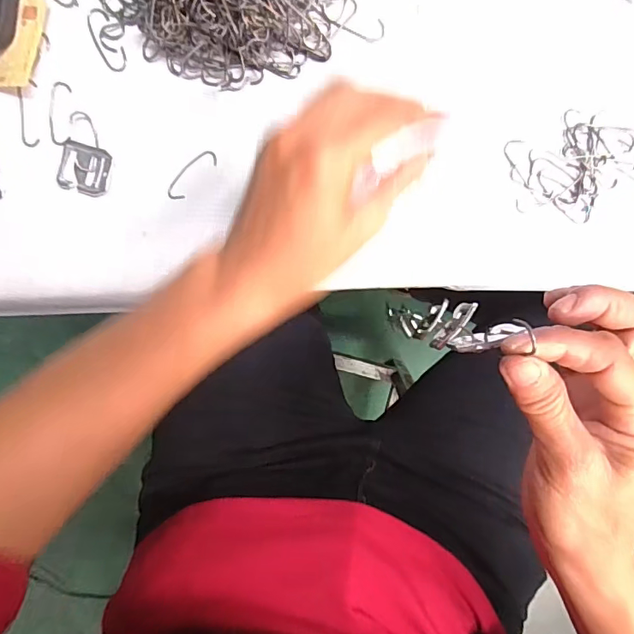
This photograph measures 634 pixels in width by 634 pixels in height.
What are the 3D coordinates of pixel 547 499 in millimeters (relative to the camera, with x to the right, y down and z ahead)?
(96, 75, 190)

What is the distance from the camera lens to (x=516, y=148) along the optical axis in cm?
31.1

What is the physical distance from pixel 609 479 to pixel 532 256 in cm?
18.3

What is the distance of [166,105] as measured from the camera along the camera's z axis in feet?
1.053

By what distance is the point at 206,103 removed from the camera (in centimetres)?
32.0

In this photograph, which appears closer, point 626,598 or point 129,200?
point 626,598

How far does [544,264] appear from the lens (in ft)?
1.055

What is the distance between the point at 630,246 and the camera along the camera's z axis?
0.318 meters

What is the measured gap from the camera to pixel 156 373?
0.739 feet

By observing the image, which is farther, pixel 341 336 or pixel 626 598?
pixel 341 336

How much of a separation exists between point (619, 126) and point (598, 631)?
305mm

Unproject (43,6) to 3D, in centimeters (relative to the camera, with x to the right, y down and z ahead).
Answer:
(-17.4, -19.9, 31.8)

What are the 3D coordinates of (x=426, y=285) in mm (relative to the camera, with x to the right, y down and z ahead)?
(77, -22, 324)

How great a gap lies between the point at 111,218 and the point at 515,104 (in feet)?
0.920

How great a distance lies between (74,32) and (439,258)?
28.1 cm

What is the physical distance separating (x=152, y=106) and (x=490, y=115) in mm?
226

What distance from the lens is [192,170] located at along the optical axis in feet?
1.059

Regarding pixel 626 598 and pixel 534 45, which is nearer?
pixel 626 598

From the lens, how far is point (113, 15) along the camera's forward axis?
319mm

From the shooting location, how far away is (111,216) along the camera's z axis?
32.4 cm

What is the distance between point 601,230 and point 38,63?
391mm

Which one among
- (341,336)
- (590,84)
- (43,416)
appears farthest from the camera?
(341,336)

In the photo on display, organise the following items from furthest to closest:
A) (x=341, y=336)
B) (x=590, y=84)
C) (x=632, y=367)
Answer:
(x=341, y=336) → (x=590, y=84) → (x=632, y=367)
